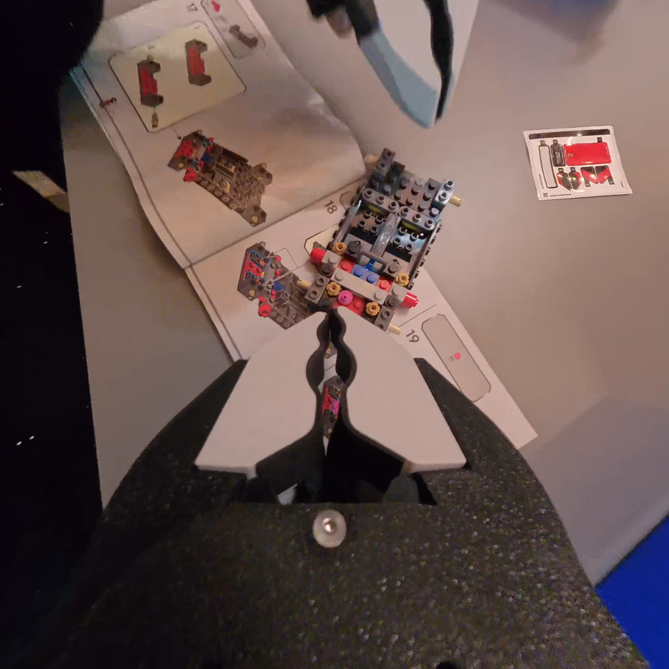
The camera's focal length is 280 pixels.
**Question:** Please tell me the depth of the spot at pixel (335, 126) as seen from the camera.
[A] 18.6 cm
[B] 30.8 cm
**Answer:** [A]

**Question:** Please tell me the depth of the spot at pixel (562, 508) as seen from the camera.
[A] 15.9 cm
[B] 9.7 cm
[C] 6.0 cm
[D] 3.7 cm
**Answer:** [A]

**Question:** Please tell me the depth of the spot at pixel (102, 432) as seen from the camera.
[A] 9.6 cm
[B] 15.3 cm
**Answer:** [B]

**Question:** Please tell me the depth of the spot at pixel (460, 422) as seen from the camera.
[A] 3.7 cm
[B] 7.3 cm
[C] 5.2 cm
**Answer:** [B]

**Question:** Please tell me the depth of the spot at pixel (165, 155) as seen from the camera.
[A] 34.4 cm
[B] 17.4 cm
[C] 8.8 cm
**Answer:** [B]

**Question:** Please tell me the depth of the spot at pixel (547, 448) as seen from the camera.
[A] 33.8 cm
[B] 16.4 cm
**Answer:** [B]

